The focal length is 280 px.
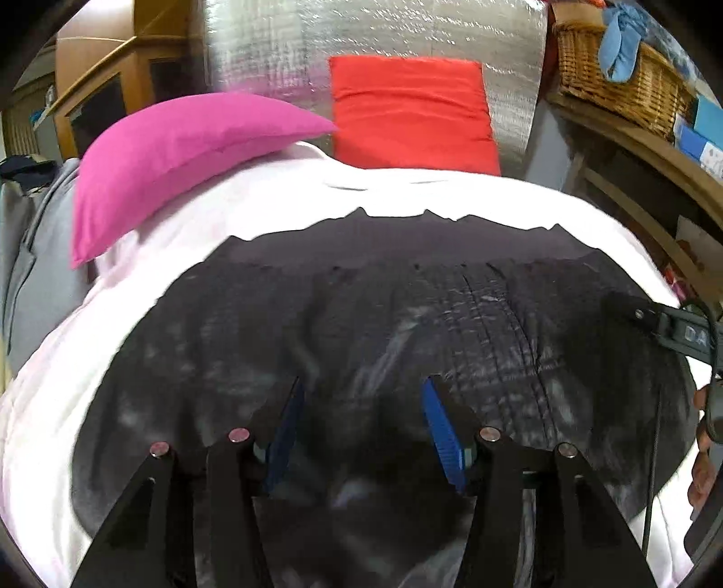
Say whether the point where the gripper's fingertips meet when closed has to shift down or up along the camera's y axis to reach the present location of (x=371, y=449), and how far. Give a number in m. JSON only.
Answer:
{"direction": "down", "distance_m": 0.031}

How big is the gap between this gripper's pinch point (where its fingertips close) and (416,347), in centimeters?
4.1

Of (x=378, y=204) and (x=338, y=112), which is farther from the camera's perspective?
(x=338, y=112)

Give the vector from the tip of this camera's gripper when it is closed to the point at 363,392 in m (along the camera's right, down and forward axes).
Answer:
(0.002, 0.009, 0.006)

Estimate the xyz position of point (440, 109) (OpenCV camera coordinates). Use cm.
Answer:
(17.9, -44.4, 48.7)

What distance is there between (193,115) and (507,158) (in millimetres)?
808

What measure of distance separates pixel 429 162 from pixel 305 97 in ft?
1.351

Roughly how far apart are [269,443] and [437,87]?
0.718 meters

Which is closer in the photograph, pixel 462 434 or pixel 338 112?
pixel 462 434

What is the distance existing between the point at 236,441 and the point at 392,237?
23.1 cm

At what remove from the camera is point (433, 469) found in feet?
0.351

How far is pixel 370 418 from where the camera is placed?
127 mm

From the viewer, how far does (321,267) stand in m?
0.225

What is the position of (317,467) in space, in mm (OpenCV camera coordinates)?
(-20, 73, 110)

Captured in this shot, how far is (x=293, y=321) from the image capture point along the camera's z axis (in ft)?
0.570

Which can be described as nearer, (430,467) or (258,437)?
(258,437)

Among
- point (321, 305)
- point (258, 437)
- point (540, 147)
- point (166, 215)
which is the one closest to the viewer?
point (258, 437)

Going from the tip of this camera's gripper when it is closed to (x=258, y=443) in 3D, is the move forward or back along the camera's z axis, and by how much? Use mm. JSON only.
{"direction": "back", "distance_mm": 61}

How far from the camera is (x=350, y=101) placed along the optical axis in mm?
504

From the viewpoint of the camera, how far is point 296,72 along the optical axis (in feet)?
1.713

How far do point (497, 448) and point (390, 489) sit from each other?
60 millimetres

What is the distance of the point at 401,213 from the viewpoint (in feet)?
1.132

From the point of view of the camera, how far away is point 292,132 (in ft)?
0.992

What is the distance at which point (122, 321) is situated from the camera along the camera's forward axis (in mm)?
230

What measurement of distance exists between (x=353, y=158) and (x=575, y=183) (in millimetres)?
765

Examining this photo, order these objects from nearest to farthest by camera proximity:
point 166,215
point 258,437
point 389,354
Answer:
point 258,437
point 389,354
point 166,215

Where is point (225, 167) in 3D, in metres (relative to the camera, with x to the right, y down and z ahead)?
(-0.180, -0.186, 0.304)
